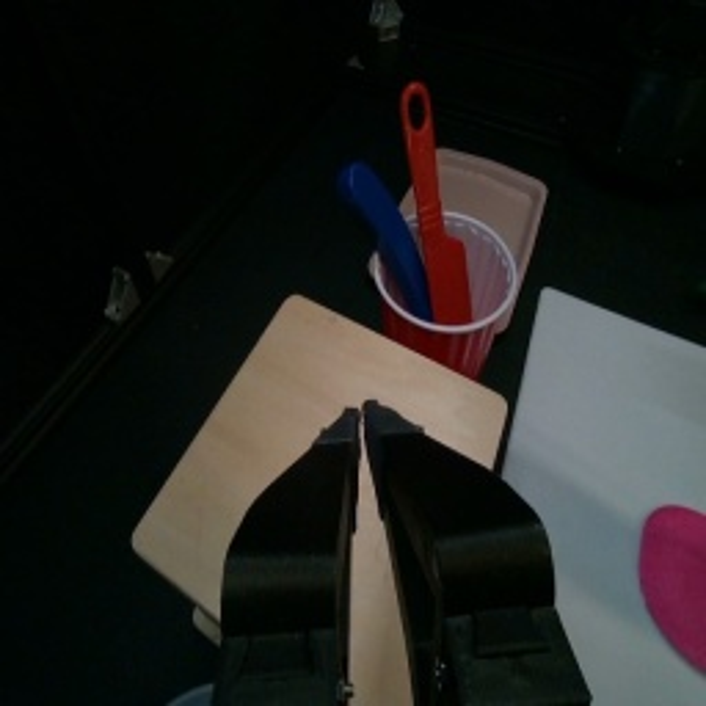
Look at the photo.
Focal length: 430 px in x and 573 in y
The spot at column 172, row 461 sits 34.7 cm from the camera.
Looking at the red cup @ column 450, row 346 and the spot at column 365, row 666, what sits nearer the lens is the spot at column 365, row 666.
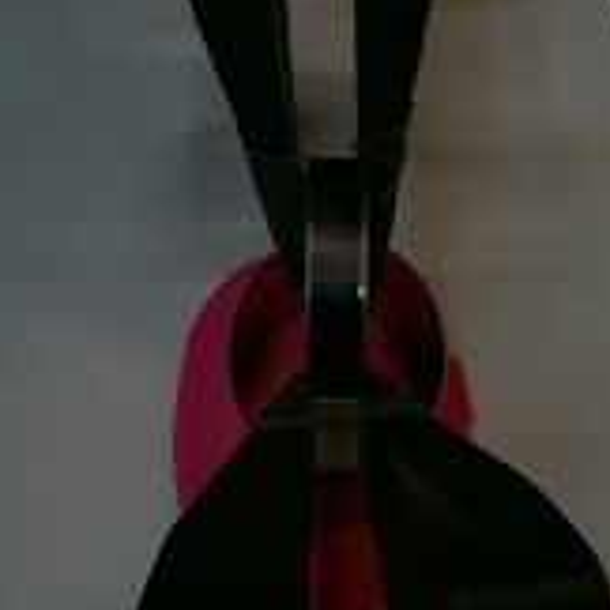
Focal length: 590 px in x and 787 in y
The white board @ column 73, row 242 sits 18.3 cm from the camera.
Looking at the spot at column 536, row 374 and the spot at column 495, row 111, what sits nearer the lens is the spot at column 536, row 374.
